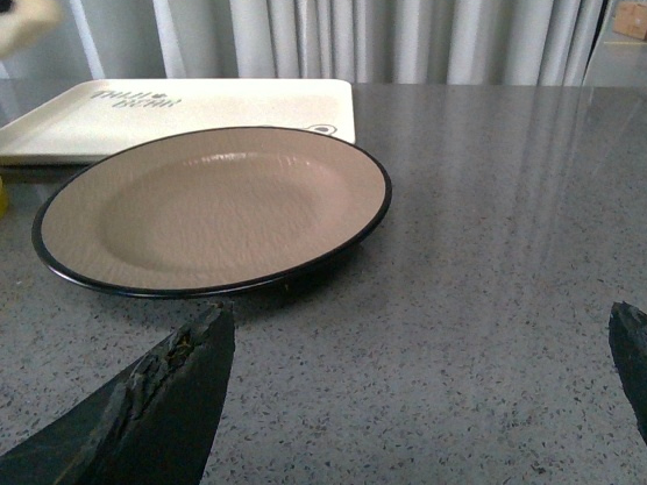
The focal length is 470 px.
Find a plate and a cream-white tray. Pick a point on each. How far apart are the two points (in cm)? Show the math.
Plate: at (221, 211), depth: about 33.9 cm
Cream-white tray: at (101, 118), depth: about 56.1 cm
Difference across the image: about 24.8 cm
Depth difference = 56.1 - 33.9 = 22.2 cm
Distance = sqrt(difference across the image^2 + depth difference^2) = sqrt(24.8^2 + 22.2^2) = 33.3 cm
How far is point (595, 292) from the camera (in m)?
0.297
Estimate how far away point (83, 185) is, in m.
0.310
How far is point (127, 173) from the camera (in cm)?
33.6
